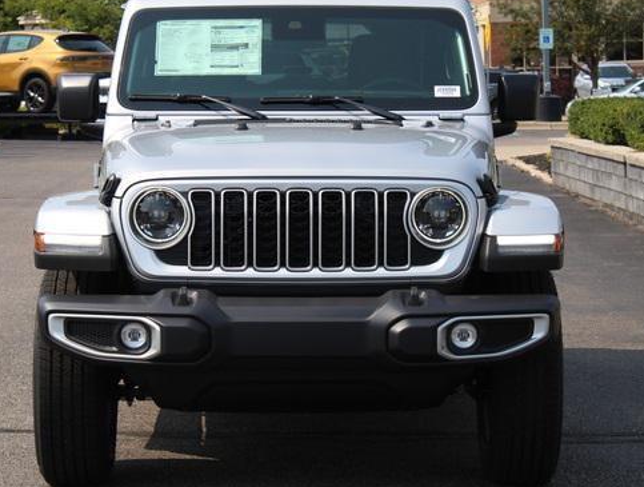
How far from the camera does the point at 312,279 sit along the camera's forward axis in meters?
5.55

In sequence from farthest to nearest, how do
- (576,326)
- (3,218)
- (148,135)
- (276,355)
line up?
(3,218)
(576,326)
(148,135)
(276,355)

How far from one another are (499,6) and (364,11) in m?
44.2

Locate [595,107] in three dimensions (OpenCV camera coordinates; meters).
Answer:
(3.40, -1.69, 19.48)

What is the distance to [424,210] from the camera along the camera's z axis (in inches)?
220

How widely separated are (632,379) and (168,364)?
140 inches

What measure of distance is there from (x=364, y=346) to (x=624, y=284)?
22.4ft

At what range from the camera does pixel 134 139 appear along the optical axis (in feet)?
20.9

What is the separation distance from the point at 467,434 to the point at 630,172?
9601 mm

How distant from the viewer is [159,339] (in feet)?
17.3

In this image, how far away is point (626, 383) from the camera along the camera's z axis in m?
8.05

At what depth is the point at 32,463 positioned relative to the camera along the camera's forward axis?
252 inches

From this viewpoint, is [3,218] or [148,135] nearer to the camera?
[148,135]

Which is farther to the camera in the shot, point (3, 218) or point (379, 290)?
point (3, 218)

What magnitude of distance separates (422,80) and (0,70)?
25997 mm

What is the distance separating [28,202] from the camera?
18.6 meters

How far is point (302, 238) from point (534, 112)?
2082 mm

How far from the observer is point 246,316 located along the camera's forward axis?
5289 mm

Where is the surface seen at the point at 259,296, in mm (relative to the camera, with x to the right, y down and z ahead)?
(-222, 189, 5554)

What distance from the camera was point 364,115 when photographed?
6887 millimetres

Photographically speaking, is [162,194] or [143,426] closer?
[162,194]

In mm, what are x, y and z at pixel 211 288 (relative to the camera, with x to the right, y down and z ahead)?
(-393, 161, 5568)

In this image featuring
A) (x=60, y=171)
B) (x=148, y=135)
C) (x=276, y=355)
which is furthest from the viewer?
(x=60, y=171)
